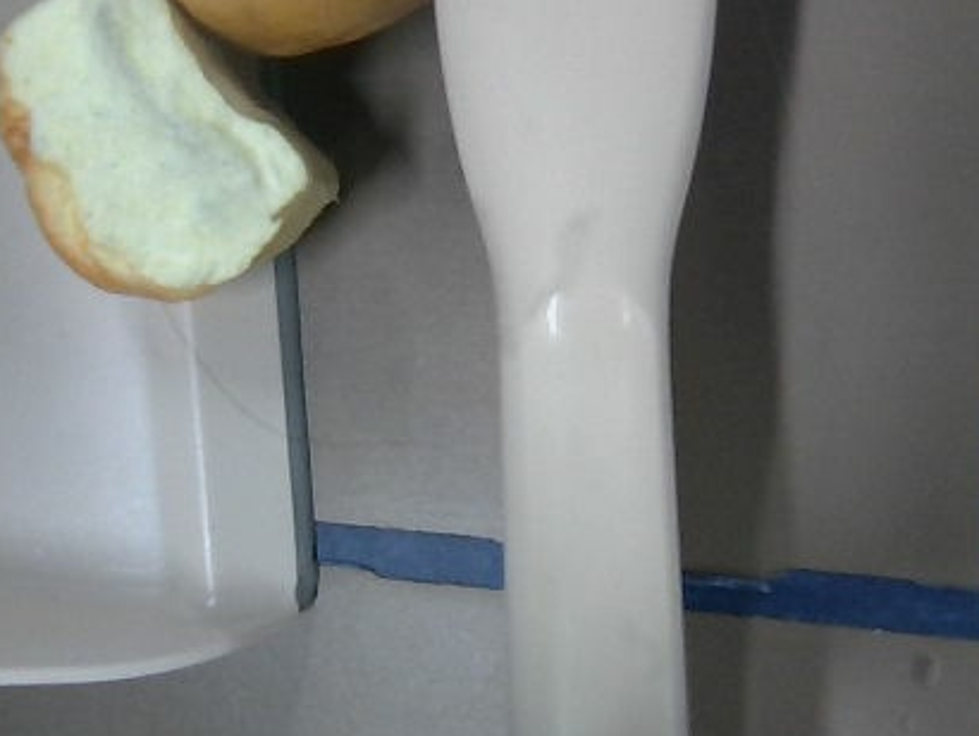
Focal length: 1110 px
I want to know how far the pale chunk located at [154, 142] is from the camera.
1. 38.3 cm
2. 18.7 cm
2
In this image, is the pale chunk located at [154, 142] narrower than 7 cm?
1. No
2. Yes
2
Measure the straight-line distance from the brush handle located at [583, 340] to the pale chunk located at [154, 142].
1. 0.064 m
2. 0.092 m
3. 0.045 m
2
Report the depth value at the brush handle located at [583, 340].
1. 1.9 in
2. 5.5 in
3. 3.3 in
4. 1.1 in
2
